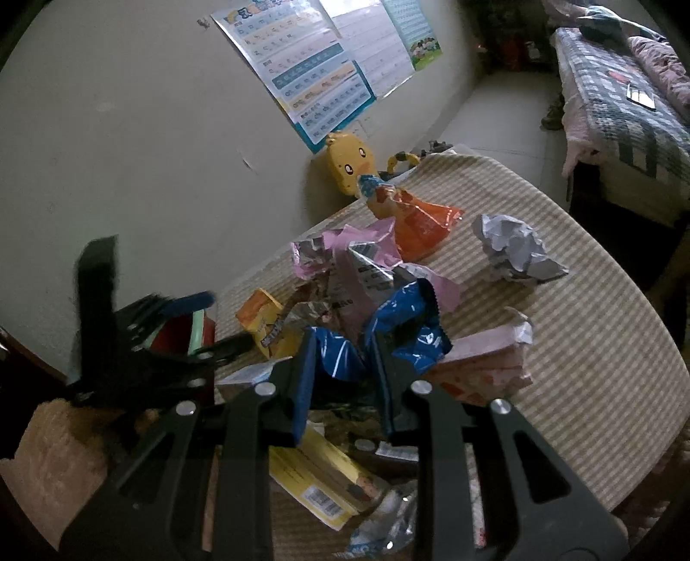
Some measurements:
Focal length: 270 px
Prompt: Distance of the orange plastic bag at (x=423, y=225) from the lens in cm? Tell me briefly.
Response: It's about 29.4 cm away.

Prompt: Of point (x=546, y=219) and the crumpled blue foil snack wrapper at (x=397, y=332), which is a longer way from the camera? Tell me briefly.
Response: That would be point (x=546, y=219).

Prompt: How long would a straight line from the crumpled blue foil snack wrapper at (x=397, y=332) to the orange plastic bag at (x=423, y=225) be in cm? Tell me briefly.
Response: About 18.8 cm apart.

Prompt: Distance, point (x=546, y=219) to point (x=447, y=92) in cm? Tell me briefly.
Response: Close to 141.6 cm.

